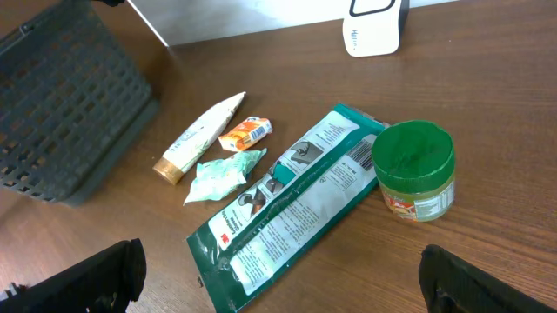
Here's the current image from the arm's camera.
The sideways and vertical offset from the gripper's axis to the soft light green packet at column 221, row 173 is 0.081 meters to the left and 0.123 meters down.
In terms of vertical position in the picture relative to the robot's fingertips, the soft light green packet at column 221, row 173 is further up.
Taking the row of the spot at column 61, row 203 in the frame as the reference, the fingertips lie below it.
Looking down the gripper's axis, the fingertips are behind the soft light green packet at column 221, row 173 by 0.291 meters.
